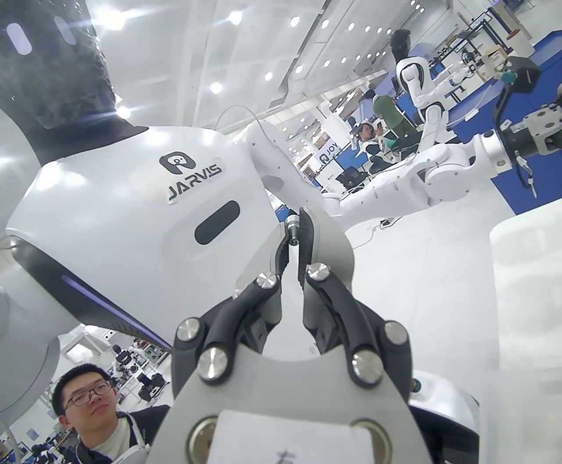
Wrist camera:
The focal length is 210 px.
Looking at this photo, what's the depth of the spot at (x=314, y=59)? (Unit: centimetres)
Its depth is about 576 centimetres.

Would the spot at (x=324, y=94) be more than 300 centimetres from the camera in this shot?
yes

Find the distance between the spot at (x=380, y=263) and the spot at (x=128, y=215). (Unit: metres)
2.38 metres

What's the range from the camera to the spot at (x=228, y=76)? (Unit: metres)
I'd say 4.33 metres.

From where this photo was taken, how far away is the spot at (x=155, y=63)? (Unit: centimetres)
Close to 308 centimetres.

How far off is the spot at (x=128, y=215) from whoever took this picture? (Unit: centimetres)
The camera is 19 centimetres from the spot at (x=128, y=215).

